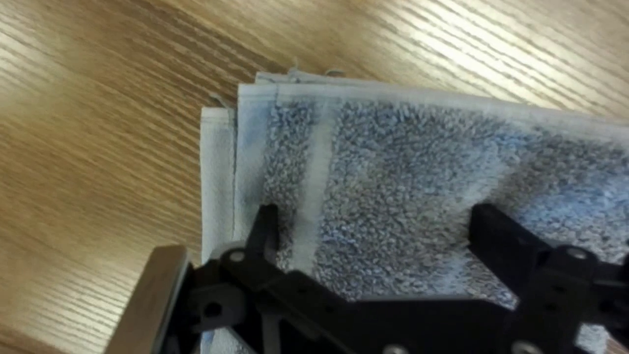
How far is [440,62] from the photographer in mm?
145

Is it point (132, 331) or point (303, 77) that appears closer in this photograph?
point (132, 331)

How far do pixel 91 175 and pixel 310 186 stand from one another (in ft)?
0.320

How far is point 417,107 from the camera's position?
0.465 feet

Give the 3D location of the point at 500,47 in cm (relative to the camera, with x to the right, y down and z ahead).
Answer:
(7.4, -5.2, 14.4)

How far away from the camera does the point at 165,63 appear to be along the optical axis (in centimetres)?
14.8

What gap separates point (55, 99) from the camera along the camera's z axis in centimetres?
15.2

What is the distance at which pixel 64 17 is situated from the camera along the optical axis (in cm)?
14.5

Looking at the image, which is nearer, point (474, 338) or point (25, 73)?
point (474, 338)

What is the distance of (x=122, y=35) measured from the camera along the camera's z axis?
14.6cm

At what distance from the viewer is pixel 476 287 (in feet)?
0.533

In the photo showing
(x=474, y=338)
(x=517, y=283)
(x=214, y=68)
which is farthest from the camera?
(x=214, y=68)

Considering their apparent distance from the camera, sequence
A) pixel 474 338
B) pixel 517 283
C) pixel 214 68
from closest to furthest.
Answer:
1. pixel 474 338
2. pixel 517 283
3. pixel 214 68

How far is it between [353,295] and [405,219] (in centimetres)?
4.3

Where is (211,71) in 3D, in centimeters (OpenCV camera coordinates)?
(-4.3, -4.4, 14.8)

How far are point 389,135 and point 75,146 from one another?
135 mm

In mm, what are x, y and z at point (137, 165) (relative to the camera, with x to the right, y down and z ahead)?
(-78, -6, 158)

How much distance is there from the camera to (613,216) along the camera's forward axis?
15.3 centimetres

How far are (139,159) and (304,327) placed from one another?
0.115m

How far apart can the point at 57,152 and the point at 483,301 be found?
6.87 inches

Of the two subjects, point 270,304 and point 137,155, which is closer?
point 270,304

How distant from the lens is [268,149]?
14.7cm

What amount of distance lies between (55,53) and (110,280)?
0.103m
